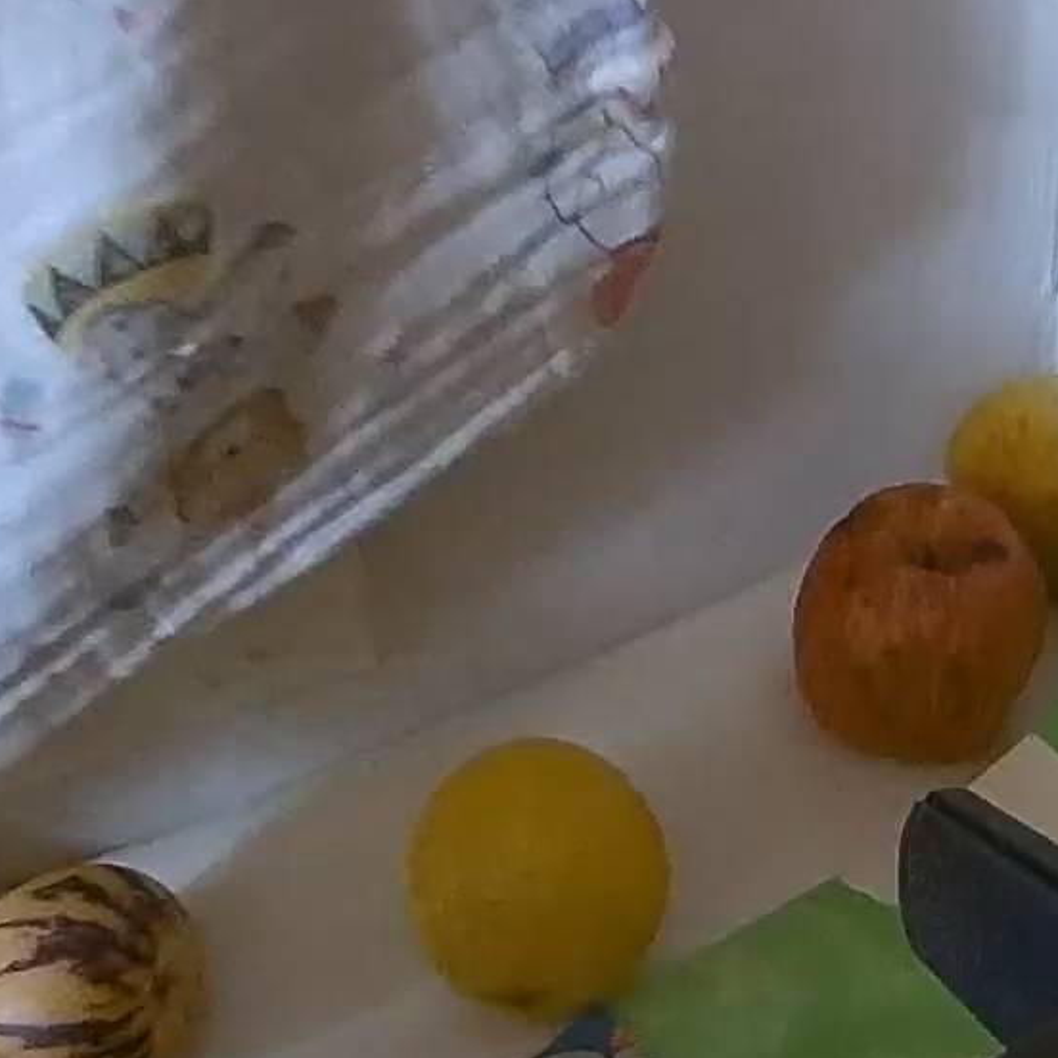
Which side of centre would the small round brown fruit at pixel [924, 602] appear on in a copy of this photo wrongly mirrored left-to-right twice, right or left? -> right
To push the small round brown fruit at pixel [924, 602] off the nearer of the photo's left and right edges, which side of it do I poke, left or right? -> left
